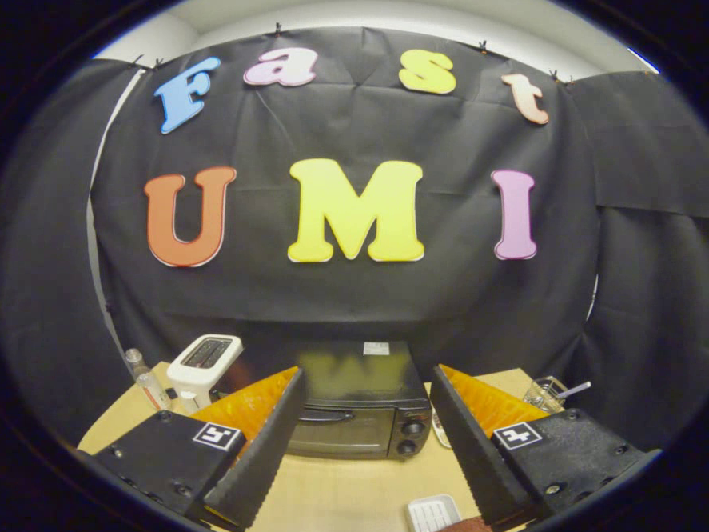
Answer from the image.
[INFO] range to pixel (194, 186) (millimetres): 602
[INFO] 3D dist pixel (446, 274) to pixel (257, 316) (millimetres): 526
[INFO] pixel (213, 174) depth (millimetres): 604
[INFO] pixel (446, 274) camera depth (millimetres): 667
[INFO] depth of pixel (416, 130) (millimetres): 625
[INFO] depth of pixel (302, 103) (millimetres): 593
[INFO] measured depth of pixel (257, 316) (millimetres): 647
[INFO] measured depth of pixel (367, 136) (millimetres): 625
